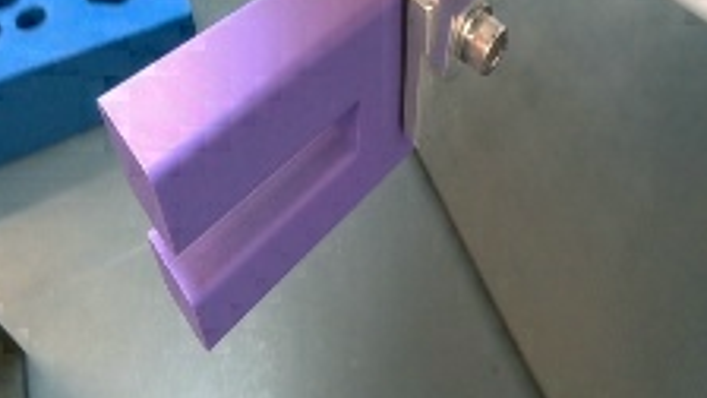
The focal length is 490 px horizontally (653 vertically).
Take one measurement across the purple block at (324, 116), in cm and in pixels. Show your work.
Physical size: about 5.5 cm
Opposite edges: (253, 4), (370, 188)
Apparent size = sqrt((370 - 253)^2 + (188 - 4)^2) = 218 px
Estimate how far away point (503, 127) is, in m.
0.30
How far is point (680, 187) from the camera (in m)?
0.23
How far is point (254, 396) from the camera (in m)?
0.27
